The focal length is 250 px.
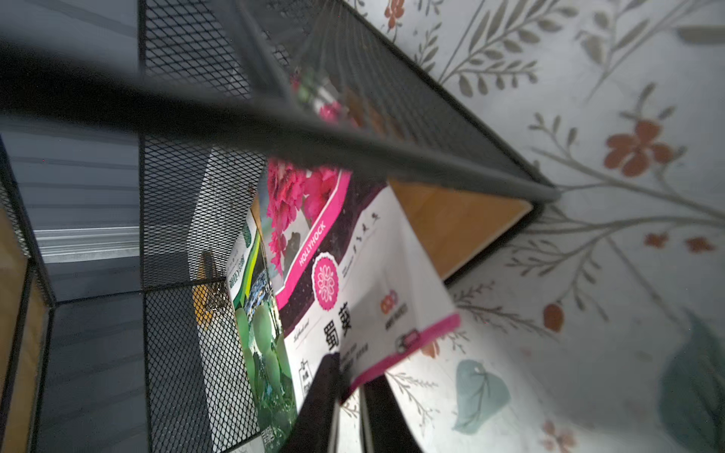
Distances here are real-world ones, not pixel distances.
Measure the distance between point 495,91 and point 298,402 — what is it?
19.0 cm

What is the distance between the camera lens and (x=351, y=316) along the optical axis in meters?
0.097

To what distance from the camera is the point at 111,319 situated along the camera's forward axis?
0.500 metres

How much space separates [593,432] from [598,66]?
0.102 meters

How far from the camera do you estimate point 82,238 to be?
0.519m

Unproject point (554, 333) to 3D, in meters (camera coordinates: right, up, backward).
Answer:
(0.068, -0.035, -0.084)

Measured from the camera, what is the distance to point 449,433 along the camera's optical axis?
112mm

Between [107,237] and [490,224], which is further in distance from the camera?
[107,237]

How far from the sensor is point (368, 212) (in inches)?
3.94

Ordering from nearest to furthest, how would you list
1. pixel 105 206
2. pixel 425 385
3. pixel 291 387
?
pixel 425 385, pixel 291 387, pixel 105 206

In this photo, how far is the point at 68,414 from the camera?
40.8 centimetres

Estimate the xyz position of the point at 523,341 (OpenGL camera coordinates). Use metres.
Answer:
(0.062, -0.040, -0.091)

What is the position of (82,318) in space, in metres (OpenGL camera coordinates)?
(-0.507, -0.171, -0.478)

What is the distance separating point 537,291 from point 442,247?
0.034 metres

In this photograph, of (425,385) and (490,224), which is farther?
(425,385)

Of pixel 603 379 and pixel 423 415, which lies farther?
pixel 423 415

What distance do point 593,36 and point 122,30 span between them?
42.7 cm

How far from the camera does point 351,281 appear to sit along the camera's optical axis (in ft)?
0.342

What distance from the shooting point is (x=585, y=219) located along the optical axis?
0.078m

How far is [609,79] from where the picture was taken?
0.240 feet

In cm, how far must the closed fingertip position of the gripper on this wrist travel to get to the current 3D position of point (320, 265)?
5.3

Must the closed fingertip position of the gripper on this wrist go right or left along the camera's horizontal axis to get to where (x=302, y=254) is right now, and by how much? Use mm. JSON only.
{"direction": "left", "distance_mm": 31}

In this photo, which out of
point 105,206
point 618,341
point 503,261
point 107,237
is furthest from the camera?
point 107,237

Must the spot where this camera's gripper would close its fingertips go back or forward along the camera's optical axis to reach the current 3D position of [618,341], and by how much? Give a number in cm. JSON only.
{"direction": "back", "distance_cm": 2.2}

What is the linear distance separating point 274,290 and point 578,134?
0.187 metres

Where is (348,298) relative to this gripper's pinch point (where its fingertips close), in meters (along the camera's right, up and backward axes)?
(-0.002, 0.022, -0.008)

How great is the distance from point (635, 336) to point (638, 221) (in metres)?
0.030
